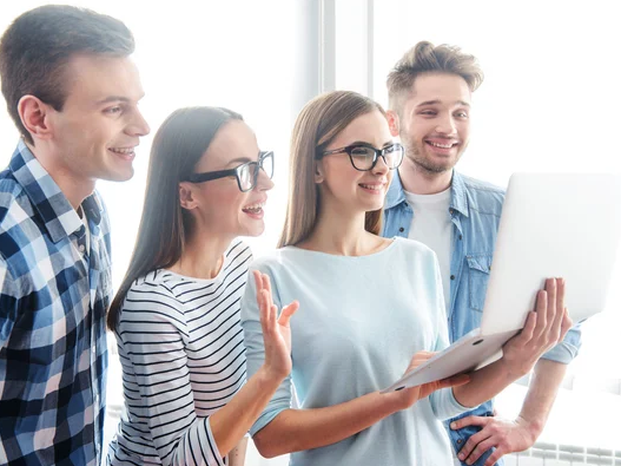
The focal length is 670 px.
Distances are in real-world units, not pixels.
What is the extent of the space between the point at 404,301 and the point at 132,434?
665 mm

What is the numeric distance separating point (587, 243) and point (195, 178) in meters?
0.80

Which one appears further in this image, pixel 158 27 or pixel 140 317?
pixel 158 27

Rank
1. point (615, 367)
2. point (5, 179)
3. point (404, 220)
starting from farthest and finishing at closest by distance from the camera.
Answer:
point (615, 367) → point (404, 220) → point (5, 179)

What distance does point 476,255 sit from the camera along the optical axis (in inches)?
72.0

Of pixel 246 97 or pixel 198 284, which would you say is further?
pixel 246 97

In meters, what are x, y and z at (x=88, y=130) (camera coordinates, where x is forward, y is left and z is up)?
(1.33, 0.44, 0.20)

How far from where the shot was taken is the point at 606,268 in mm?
1307

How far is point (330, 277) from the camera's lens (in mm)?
1413

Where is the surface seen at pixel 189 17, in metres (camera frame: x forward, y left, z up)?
(2.64, 0.48, 0.85)

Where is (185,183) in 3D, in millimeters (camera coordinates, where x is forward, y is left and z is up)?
(1470, 273, 108)

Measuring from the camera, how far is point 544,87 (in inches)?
94.8

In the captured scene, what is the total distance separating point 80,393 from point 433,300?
2.50ft

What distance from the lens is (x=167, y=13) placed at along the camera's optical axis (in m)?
2.66

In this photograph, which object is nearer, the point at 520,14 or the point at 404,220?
the point at 404,220

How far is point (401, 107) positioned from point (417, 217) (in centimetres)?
35

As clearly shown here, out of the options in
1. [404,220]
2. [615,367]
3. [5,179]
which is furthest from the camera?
[615,367]

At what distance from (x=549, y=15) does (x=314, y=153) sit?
4.65ft

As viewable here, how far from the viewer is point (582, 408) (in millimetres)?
2392

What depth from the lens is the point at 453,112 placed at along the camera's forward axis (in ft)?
6.37

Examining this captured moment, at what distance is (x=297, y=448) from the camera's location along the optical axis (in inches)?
52.0

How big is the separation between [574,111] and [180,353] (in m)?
1.71

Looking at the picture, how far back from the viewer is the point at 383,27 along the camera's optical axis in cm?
252
